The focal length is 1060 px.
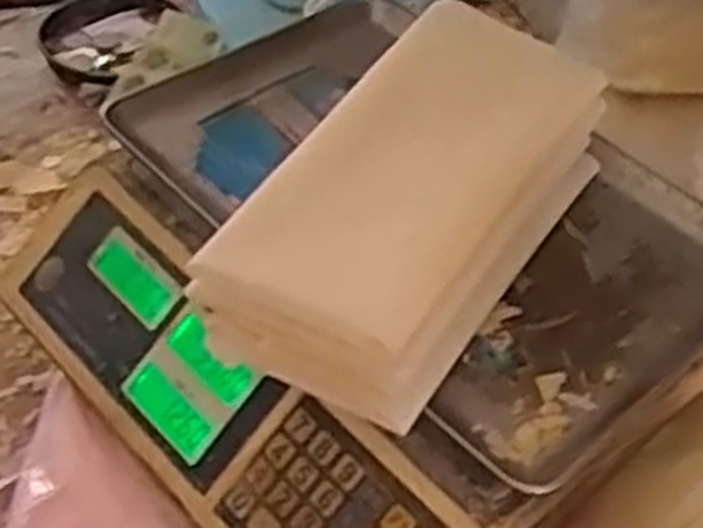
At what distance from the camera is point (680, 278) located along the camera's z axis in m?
0.581

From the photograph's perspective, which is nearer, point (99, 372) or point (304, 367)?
point (304, 367)

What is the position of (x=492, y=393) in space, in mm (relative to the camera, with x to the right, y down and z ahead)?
(69, 63, 518)

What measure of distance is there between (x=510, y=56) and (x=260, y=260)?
214 millimetres

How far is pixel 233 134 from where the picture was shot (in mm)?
643

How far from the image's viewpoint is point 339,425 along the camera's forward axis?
1.734 feet

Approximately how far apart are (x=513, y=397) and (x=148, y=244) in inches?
9.19

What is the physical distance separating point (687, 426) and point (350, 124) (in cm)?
26.8

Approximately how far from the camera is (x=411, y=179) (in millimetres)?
532

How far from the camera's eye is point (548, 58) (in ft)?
1.999

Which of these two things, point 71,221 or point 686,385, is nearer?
point 686,385

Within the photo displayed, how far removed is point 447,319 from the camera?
484 millimetres

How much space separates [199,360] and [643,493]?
0.251 m

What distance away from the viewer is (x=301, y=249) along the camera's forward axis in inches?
19.65

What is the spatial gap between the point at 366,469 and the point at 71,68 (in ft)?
1.789

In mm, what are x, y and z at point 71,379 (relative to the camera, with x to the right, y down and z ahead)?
(-155, 64, 601)

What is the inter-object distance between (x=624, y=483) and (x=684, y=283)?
11.4 centimetres

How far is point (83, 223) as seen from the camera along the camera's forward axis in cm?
62.8

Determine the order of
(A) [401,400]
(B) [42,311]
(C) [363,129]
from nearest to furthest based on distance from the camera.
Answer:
(A) [401,400]
(C) [363,129]
(B) [42,311]

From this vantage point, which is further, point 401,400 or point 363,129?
point 363,129

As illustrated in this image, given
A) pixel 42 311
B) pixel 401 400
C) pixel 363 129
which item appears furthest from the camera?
pixel 42 311

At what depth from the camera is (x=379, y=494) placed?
515 mm

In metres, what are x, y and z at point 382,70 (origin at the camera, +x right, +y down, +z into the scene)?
(0.017, -0.108, 0.586)
